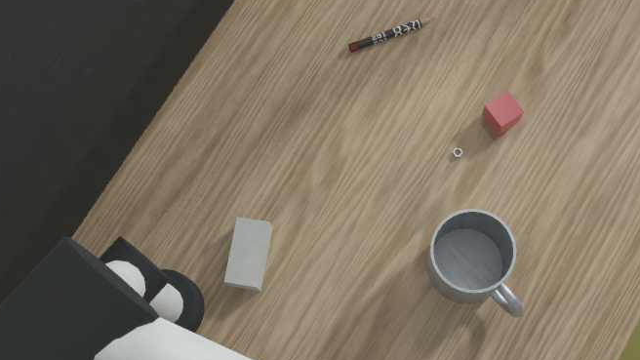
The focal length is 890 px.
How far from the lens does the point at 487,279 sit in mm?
940

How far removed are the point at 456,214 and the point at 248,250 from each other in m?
0.225

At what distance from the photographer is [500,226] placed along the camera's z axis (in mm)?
880

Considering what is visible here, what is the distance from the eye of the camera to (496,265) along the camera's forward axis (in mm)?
943

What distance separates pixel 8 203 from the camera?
1025 millimetres

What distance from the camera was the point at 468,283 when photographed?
3.085ft

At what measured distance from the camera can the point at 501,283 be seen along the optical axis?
86.7 cm

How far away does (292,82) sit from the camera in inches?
40.09

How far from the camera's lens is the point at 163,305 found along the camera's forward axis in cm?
85.2

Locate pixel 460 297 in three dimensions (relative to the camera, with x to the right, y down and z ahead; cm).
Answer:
(14.3, 11.9, 89.4)

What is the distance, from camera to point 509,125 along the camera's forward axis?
974 mm

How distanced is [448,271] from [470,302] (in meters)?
0.041

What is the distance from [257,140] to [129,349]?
2.005 ft

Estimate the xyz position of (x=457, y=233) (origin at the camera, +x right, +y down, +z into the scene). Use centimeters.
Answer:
(14.9, 5.8, 95.5)

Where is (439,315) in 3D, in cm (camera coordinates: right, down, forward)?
(12.7, 14.5, 93.8)
